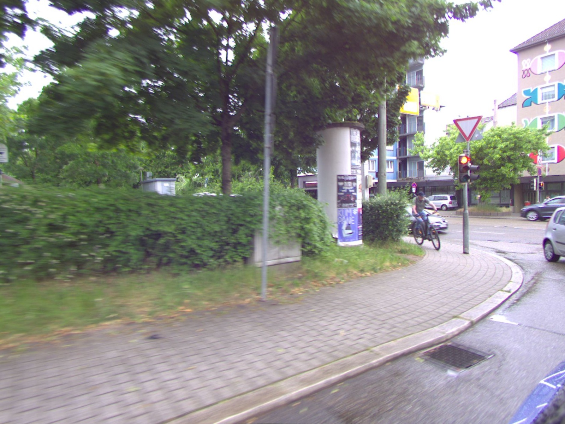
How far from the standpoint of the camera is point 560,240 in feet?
31.7

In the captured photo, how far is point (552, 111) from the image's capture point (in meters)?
33.4

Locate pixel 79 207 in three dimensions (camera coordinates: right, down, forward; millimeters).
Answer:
(-2903, -59, 4919)

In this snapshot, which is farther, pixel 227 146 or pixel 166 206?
pixel 227 146

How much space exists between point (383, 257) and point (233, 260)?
3570 mm

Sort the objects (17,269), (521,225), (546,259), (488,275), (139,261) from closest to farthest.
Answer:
1. (17,269)
2. (139,261)
3. (488,275)
4. (546,259)
5. (521,225)

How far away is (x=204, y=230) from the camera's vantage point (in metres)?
6.06

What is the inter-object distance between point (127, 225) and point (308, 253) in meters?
3.69

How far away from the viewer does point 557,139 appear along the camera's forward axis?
33.3 m

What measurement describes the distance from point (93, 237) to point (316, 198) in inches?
182

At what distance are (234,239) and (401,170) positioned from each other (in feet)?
142

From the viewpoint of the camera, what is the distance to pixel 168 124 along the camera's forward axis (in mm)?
5396

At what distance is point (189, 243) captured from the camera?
5823 mm

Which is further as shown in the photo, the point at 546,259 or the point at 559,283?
the point at 546,259

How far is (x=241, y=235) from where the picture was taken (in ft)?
20.6

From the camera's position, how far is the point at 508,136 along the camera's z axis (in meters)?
28.9

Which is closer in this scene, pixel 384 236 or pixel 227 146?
pixel 227 146

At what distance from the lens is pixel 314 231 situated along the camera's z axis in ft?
22.1

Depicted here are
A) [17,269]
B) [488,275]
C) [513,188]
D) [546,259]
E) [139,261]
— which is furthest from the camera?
[513,188]

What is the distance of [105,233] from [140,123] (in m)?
2.68

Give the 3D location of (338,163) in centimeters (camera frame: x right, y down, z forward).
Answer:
(146, -121, 918)

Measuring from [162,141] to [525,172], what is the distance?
3061cm

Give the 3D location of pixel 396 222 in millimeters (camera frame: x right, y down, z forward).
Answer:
(3394, 292, 10575)
